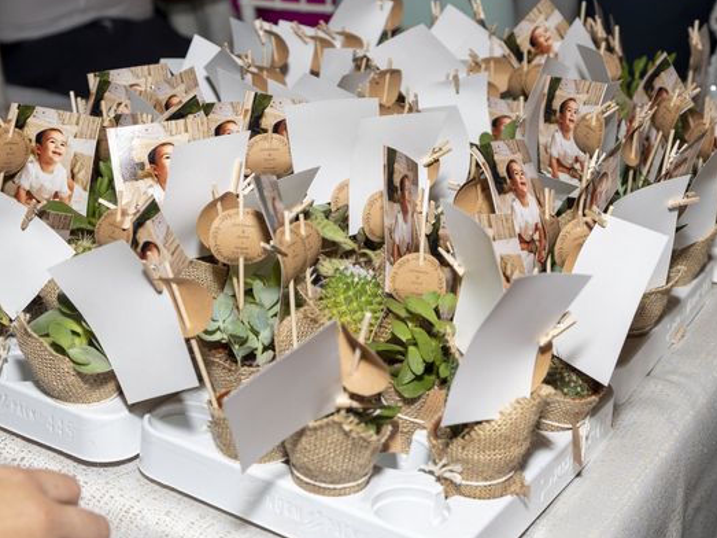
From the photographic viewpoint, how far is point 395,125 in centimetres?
98

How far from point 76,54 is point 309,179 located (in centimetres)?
178

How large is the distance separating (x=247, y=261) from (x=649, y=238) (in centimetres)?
35

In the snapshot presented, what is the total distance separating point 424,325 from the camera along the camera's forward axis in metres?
0.82

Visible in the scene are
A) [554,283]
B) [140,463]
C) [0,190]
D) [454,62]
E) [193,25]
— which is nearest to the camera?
[554,283]

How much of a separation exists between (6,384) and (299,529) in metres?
0.34

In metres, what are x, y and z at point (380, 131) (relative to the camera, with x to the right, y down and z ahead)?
(0.02, -0.14, 0.98)

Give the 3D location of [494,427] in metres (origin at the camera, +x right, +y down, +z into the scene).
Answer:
(0.10, 0.12, 0.71)

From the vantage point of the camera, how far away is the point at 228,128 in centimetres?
105

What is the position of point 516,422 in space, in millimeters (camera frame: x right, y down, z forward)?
(120, 116, 719)

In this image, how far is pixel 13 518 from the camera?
1.87 feet

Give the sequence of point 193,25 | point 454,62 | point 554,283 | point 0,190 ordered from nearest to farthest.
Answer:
point 554,283 < point 0,190 < point 454,62 < point 193,25

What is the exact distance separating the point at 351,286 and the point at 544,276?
0.75ft

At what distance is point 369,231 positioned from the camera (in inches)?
37.7

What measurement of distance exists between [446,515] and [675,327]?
0.45 m

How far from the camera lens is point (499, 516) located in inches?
28.2

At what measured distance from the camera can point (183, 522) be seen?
31.0 inches

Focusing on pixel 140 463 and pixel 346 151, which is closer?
pixel 140 463

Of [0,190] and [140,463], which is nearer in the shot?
[140,463]

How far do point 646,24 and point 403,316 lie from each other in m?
1.45

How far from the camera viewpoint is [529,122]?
117 cm

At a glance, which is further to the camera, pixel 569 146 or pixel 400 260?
pixel 569 146

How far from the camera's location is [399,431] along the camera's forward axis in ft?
2.67
